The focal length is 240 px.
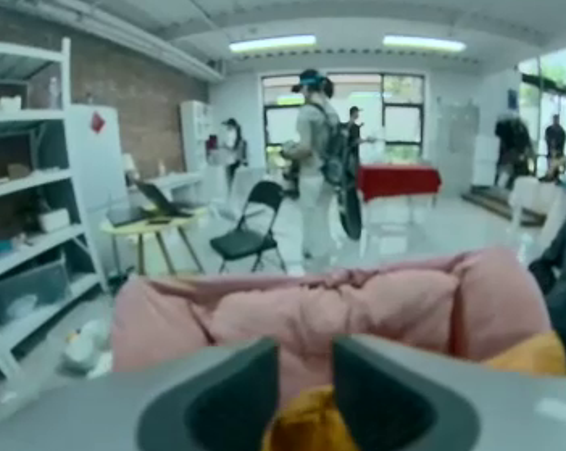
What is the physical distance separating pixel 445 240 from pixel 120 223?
9.701 ft

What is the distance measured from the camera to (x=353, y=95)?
4193 mm

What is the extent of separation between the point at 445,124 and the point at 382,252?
3353 mm

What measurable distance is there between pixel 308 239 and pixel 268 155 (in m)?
3.255

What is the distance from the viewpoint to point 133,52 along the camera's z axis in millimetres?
2613

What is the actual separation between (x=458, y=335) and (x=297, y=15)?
3555mm

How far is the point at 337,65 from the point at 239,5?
2290 millimetres

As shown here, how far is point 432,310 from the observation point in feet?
0.995

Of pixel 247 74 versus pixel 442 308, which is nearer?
pixel 442 308

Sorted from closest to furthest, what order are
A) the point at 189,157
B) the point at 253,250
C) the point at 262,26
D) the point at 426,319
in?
the point at 426,319, the point at 253,250, the point at 262,26, the point at 189,157

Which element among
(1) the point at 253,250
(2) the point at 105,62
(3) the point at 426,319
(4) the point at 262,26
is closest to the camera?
(3) the point at 426,319

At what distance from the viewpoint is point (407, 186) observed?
2.348 metres

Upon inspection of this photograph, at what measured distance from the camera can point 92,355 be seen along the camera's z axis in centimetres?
108.4

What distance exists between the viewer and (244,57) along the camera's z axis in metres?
4.136

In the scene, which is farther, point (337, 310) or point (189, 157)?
point (189, 157)

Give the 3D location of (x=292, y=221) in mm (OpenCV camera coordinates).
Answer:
(125, -52, 3150)

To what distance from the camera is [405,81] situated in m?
3.885

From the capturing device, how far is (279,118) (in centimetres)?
458.3

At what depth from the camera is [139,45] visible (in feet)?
8.042

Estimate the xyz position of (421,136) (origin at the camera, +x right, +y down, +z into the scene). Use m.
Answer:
(2.712, -1.771, 4.163)

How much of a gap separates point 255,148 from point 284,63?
177.8cm

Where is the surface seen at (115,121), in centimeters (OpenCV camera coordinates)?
(-156.4, -94.6, 192.4)

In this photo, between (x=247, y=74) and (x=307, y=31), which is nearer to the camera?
(x=307, y=31)
